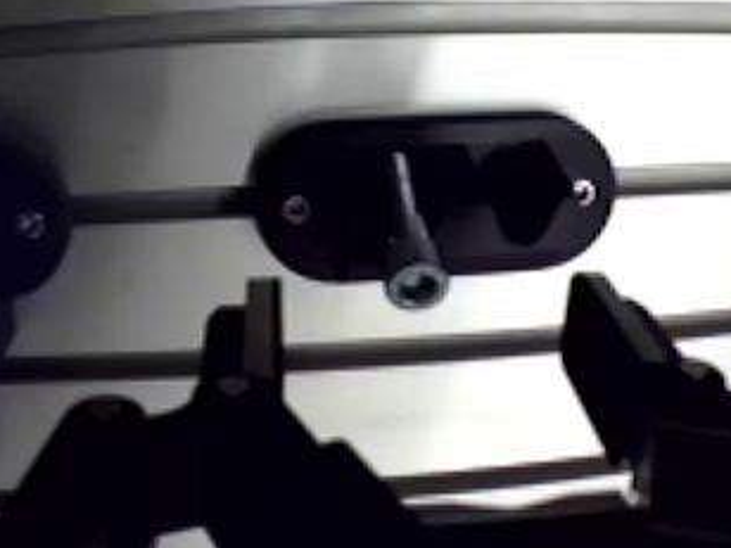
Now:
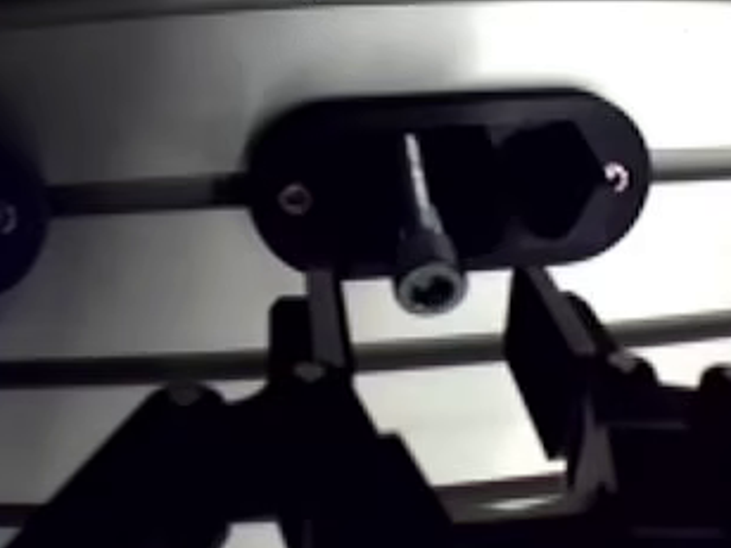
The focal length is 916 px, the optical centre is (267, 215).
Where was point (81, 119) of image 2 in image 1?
[103, 137]
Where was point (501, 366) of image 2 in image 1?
[480, 363]
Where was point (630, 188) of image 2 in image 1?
[596, 202]
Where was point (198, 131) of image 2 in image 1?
[207, 148]
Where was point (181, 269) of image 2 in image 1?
[190, 273]
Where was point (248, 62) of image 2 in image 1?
[252, 87]
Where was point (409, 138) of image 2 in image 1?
[398, 156]
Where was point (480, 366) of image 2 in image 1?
[460, 364]
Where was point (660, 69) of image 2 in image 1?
[625, 95]
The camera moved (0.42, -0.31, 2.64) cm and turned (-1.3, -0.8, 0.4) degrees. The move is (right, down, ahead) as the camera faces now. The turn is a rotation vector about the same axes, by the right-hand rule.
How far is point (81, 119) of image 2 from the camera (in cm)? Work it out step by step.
Same point in image 1: (103, 137)
Lens distortion: small
Corrected for the turn = (103, 137) rotated by (1.3, 0.8, -0.4) degrees = (115, 117)
Disparity in x = 115 − 81 = 34 px
Pixels from centre = 115 − 267 = -152 px
Depth = (focal length × move right − pixels from centre × move ahead) / disparity = (916 × 0.42 − (-152) × 2.64) / 34 = (384.72 − (-401.28)) / 34 = 786 / 34 = 23.1 cm
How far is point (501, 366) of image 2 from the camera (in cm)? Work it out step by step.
Same point in image 1: (480, 363)
Lens distortion: too large to triangulate
Depth by eye ≈ 25.0 cm
